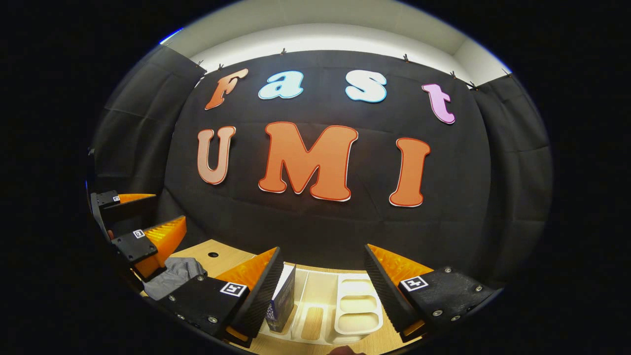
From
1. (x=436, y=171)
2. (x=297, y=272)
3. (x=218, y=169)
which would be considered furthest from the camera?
(x=218, y=169)

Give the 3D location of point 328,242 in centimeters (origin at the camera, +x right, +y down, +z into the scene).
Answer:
(5.0, 28.7, 61.4)

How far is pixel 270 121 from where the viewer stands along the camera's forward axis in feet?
2.012

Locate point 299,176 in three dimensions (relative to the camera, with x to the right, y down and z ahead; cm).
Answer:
(-6.3, -2.3, 59.5)

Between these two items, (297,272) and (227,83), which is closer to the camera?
(297,272)

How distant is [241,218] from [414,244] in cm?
81.7

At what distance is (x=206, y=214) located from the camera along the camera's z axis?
704mm

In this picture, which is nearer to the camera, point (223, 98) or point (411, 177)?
point (411, 177)

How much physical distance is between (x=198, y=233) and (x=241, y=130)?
0.760 metres

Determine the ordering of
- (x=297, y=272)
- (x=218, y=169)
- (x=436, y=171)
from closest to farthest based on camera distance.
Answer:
(x=297, y=272), (x=436, y=171), (x=218, y=169)

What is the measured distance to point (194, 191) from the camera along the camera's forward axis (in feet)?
2.307

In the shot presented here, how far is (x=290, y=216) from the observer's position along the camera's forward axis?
2.051 feet

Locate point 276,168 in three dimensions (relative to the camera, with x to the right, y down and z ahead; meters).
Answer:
(-0.157, -0.057, 0.607)

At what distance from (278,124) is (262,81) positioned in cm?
35.0

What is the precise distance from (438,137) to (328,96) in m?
0.534

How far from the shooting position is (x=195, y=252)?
531 mm

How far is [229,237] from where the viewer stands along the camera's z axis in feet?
2.293

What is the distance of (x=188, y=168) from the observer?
2.313ft

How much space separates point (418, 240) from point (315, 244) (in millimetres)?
467

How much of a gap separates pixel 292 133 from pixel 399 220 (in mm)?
587

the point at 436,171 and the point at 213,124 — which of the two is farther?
the point at 213,124

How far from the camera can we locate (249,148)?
0.626 m

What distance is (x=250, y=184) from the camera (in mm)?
640
